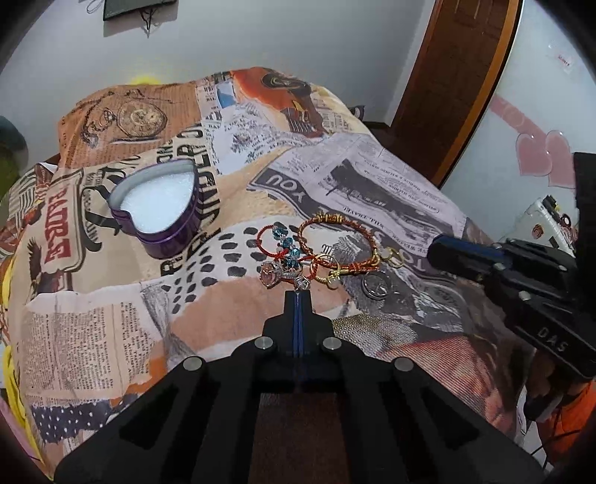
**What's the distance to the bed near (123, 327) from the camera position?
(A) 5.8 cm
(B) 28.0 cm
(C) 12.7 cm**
(C) 12.7 cm

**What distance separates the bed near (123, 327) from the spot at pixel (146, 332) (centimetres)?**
2.2 cm

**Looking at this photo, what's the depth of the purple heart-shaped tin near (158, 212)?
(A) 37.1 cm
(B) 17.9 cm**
(B) 17.9 cm

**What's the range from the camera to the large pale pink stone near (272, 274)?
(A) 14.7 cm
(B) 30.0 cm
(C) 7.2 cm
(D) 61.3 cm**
(A) 14.7 cm

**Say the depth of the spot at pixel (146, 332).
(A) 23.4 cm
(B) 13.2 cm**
(B) 13.2 cm

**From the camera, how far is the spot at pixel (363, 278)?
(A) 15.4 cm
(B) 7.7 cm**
(A) 15.4 cm

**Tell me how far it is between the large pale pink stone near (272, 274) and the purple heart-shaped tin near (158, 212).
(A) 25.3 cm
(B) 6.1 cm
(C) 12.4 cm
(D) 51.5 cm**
(C) 12.4 cm

